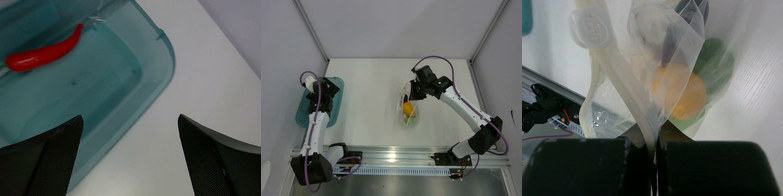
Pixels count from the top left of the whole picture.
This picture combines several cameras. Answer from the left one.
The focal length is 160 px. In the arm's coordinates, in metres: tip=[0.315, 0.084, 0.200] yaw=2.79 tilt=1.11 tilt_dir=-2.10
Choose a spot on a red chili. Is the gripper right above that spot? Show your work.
Red chili: pixel (40, 55)
Where the gripper would land: (98, 121)
Gap right in the image ~ -0.109 m
Gap up in the image ~ 0.110 m
Image right, in the arm's axes = (cos(yaw), sin(yaw)) = (cos(2.79), sin(2.79)) = (-0.939, 0.344)
Image up, in the arm's axes = (-sin(yaw), cos(yaw)) = (-0.344, -0.939)
Move = gap right * image right + gap up * image up = -0.109 * (-0.939, 0.344) + 0.110 * (-0.344, -0.939) = (0.065, -0.141) m
New position = tip + move = (0.315, 0.084) + (0.065, -0.141) = (0.380, -0.057) m
Length of the move = sqrt(0.065**2 + (-0.141)**2) = 0.155 m
Lined up (within 0.02 m)? 0.155 >= 0.02, so no
